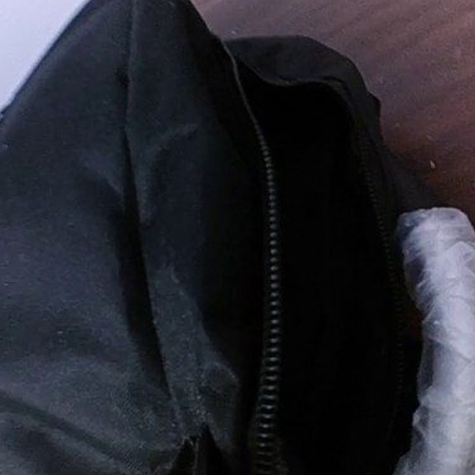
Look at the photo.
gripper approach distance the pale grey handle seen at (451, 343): 1 cm
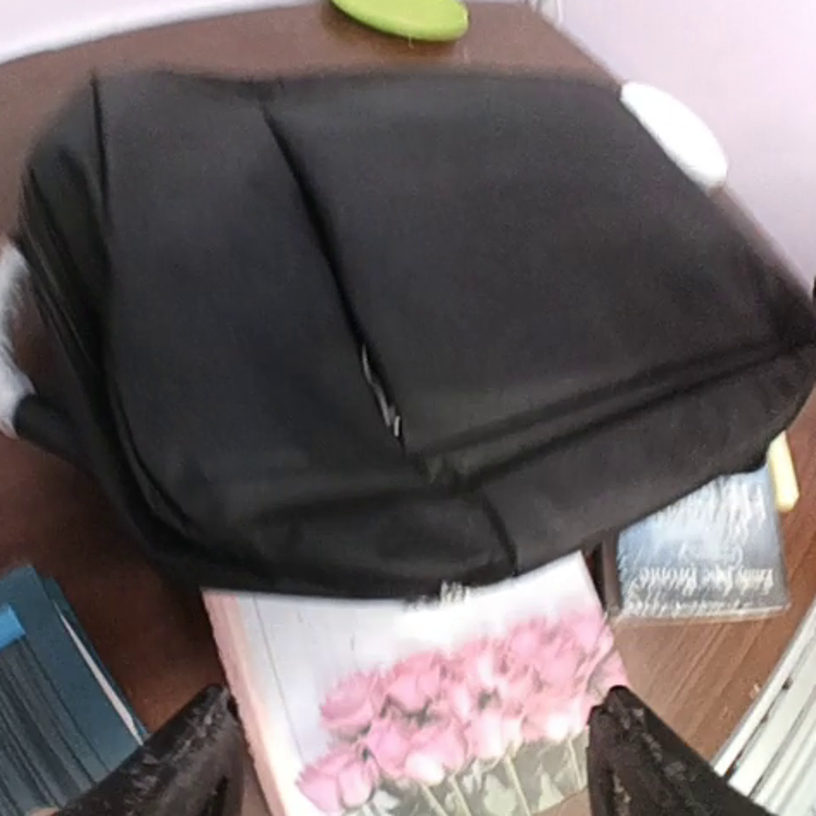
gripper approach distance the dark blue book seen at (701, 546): 19 cm
